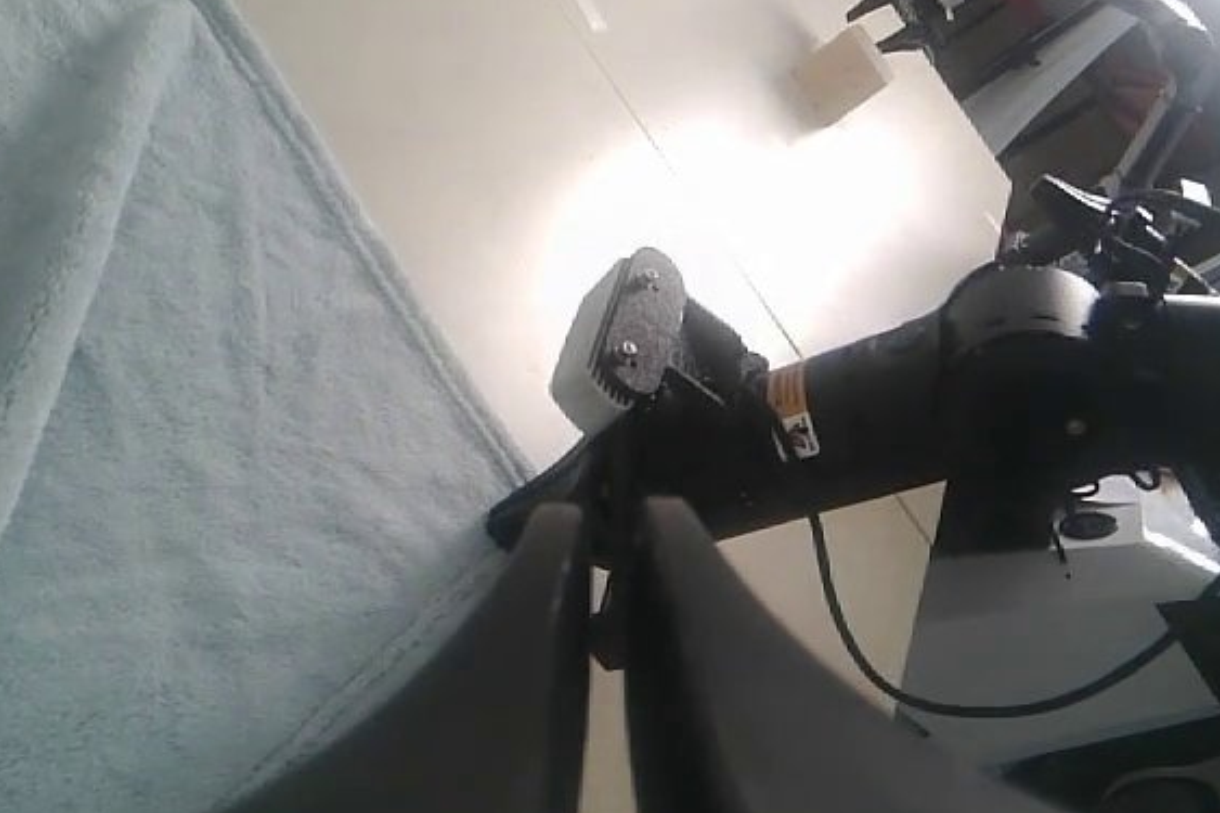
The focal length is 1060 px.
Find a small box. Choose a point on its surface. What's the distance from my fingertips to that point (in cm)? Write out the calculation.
Where the fingertips would meet: pixel (624, 628), depth ~ 12.0 cm
Small box: pixel (837, 76), depth ~ 119.4 cm
Ahead = object depth - fingertip depth = 119.4 - 12.0 = 107.4 cm
Right of the fingertips ~ 25.3 cm
Down from the fingertips ~ -33.0 cm
Total distance = sqrt(ahead**2 + right**2 + down**2) = sqrt(107.4**2 + 25.3**2 + (-33.0)**2) = 115.2 cm
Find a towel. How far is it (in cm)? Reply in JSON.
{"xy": [115, 415], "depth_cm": 35.9}
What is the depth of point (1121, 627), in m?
1.264
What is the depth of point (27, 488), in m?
0.325
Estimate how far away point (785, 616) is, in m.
0.617
